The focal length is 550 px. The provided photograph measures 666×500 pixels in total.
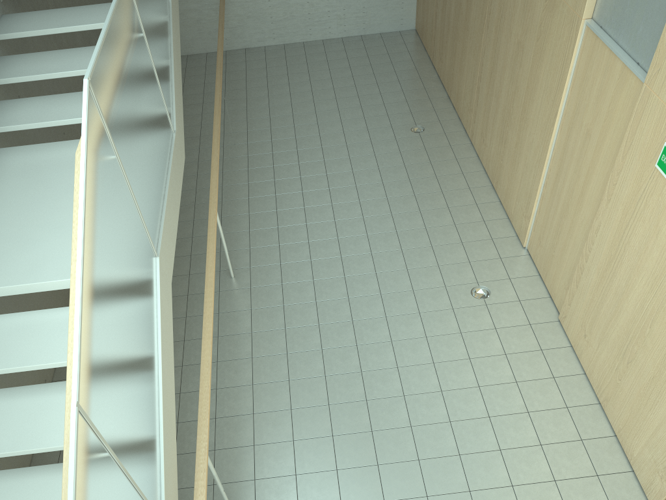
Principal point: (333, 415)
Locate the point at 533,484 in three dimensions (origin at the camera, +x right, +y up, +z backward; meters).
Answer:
(1.50, -0.52, -4.14)

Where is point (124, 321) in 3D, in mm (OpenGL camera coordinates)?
(-1014, 458, -2687)

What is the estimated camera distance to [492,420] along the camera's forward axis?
450cm

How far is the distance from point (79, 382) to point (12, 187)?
291cm

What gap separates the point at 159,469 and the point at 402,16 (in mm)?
9391

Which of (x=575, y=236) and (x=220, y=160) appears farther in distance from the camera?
(x=220, y=160)

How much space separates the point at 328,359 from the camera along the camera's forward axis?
501 cm

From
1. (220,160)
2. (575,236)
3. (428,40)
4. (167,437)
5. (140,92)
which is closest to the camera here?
(167,437)

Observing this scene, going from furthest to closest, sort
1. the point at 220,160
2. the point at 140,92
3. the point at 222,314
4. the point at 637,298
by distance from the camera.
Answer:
the point at 220,160
the point at 222,314
the point at 637,298
the point at 140,92

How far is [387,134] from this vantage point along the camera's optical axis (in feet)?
23.9

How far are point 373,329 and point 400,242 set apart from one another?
1328mm

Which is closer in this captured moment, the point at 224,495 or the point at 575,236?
the point at 224,495

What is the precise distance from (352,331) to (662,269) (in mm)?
2544

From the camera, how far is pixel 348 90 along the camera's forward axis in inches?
318

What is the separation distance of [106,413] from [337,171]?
18.0ft

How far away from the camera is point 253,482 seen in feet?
14.1

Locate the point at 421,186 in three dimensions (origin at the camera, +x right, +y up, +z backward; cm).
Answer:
(104, 270, -652)

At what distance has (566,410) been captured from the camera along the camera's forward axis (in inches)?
178

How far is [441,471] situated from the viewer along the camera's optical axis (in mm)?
4252

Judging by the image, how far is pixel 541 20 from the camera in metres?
4.74

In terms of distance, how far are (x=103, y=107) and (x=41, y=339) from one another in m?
1.37

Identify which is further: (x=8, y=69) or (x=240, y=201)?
(x=240, y=201)

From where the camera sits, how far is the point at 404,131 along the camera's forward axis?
23.9 ft
